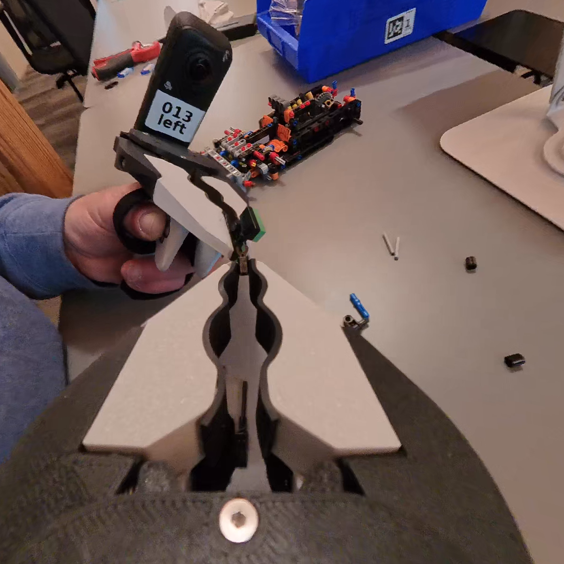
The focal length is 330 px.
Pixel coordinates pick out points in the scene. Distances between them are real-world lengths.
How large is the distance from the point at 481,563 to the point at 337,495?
0.022m

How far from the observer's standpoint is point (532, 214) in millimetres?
306

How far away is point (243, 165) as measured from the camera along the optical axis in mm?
376

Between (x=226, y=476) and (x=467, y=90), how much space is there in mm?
491

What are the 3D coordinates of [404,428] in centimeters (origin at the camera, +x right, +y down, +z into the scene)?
(2.4, 3.1, 7.0)

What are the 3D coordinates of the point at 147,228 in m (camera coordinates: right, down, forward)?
(-0.084, -0.033, 0.194)

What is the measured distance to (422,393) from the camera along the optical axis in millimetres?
79

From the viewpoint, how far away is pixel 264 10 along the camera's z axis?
1.910ft

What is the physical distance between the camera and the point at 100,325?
11.96 inches

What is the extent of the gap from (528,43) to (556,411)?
47.5 cm

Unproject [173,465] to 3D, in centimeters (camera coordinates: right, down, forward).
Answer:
(-2.3, 3.8, 6.4)

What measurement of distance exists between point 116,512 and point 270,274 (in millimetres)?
86

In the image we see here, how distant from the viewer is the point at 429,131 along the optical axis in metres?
0.397

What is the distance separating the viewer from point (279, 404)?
71 millimetres

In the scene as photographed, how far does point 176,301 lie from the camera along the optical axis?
101 millimetres

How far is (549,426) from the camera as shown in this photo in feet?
0.689

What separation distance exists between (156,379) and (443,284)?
0.257m
